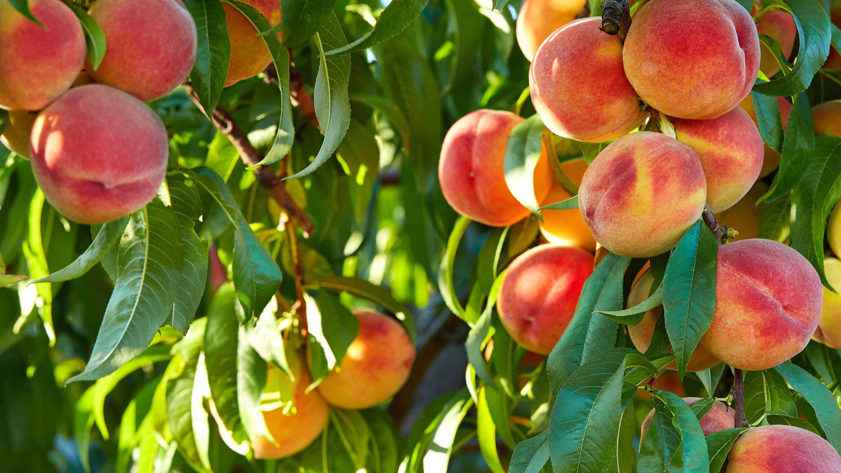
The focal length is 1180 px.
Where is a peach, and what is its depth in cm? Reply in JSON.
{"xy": [98, 154], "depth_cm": 56.9}
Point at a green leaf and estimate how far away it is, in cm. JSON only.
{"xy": [137, 290], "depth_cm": 67.3}
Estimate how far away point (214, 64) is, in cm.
66.9
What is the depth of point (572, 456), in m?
0.641
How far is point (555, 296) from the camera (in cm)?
89.9
